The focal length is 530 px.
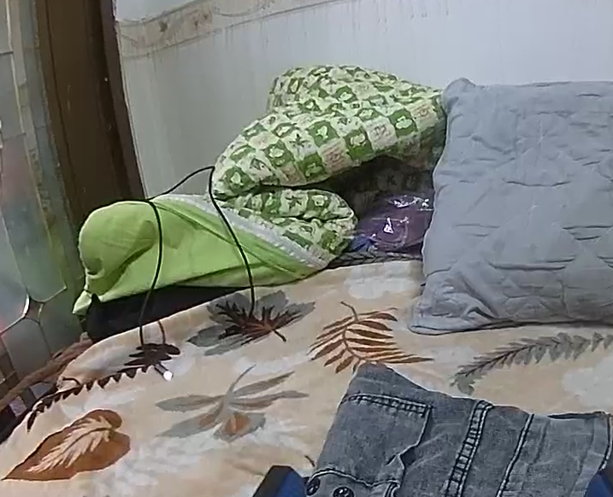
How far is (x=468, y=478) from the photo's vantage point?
322mm

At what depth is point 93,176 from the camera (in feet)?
4.034

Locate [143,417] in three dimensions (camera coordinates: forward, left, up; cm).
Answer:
(56.1, 19.5, -18.2)

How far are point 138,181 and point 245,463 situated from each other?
1.036 m

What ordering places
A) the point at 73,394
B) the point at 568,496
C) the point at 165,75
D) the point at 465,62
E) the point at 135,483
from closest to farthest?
the point at 568,496 → the point at 135,483 → the point at 73,394 → the point at 465,62 → the point at 165,75

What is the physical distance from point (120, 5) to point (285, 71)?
0.513 meters

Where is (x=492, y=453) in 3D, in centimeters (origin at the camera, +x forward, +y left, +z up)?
(34.6, -13.3, -15.1)

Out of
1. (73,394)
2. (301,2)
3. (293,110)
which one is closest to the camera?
(73,394)

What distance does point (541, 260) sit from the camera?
0.557m

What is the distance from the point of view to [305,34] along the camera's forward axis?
110.5 centimetres

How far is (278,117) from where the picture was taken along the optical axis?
85.1 centimetres

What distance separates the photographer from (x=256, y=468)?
439 mm

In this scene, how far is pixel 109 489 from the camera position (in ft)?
1.465

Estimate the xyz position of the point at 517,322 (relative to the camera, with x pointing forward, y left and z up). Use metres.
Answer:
(0.602, -0.258, -0.089)

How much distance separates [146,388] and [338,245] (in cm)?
34.8

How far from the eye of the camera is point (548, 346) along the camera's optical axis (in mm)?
544

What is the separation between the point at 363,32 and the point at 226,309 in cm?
65.9

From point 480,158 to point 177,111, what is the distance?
2.982ft

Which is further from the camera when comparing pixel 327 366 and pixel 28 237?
pixel 28 237

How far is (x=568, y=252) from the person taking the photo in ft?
1.778

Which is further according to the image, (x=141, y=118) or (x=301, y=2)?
(x=141, y=118)

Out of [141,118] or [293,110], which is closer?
[293,110]

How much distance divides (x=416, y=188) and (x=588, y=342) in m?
0.436
